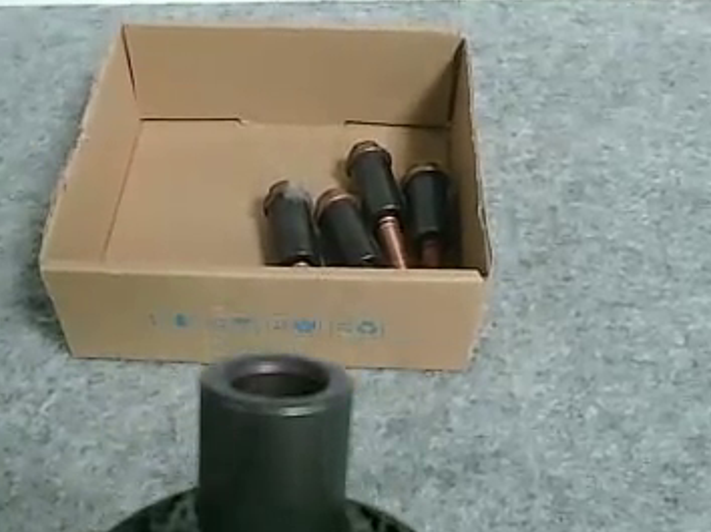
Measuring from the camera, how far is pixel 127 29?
40.5 cm

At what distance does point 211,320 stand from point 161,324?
19 millimetres

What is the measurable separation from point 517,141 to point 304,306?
16.9 cm

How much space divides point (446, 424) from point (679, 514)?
0.082 m

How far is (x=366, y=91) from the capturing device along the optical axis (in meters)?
0.425

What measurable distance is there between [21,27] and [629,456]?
0.384 meters

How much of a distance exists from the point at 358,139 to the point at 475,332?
0.142 meters

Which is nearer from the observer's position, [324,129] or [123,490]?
[123,490]

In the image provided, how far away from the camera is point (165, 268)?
1.000ft

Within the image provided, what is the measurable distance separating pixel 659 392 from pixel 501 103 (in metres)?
0.179

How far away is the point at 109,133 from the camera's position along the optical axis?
1.274 feet

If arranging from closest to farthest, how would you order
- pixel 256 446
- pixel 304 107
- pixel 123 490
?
1. pixel 256 446
2. pixel 123 490
3. pixel 304 107

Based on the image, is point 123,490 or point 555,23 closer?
point 123,490

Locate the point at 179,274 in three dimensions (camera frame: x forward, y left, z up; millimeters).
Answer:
(303, 59, -3)

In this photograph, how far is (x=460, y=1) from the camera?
1.709 feet

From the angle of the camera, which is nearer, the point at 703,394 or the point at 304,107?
the point at 703,394

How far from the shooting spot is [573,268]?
0.378 m

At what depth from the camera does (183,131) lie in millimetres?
433

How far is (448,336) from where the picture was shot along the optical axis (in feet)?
1.064

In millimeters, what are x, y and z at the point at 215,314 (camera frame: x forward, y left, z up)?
(318, 49, -17)

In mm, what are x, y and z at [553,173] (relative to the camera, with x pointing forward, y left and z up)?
(420, -89, 41)

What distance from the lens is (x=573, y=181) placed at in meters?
0.415

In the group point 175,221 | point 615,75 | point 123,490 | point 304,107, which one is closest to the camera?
point 123,490
